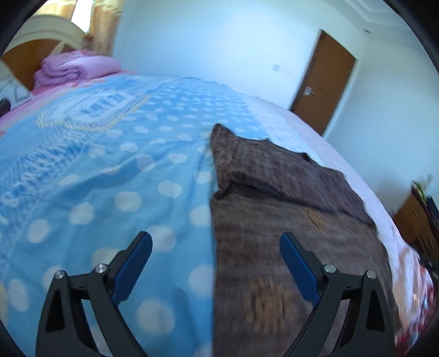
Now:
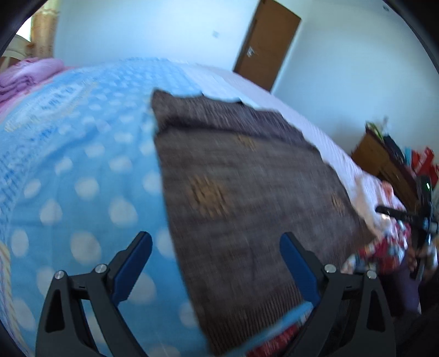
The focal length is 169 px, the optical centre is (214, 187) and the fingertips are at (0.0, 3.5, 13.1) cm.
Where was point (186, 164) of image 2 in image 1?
[250, 253]
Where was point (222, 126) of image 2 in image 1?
[293, 194]
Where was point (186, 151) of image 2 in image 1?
[251, 231]
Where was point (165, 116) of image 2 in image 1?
[229, 170]
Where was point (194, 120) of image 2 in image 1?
[262, 182]
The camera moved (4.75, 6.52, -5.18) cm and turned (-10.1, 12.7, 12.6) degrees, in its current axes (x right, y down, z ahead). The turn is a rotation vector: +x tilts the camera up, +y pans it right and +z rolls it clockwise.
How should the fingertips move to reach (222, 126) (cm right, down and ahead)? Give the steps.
Match in image 1: (293, 194)
Lens distortion: too large to triangulate
Depth by eye ≈ 32.3 cm
Right of the camera ≈ 1.5 cm
Down from the camera ≈ -12.3 cm
From the fingertips = (right, down, depth) − fingertips = (1.5, -12.3, 32.3) − (0.0, 3.5, 13.1) = (1.5, -15.8, 19.2) cm
Between the fingers? no
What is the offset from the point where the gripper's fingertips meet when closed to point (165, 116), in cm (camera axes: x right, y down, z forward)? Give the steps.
Match in image 1: (229, 170)
Lens distortion: too large to triangulate
Depth by eye ≈ 27.4 cm
Right of the camera ≈ -8.8 cm
Down from the camera ≈ -12.7 cm
From the fingertips = (right, down, depth) − fingertips = (-8.8, -12.7, 27.4) − (0.0, 3.5, 13.1) = (-8.8, -16.2, 14.3) cm
Between the fingers? no
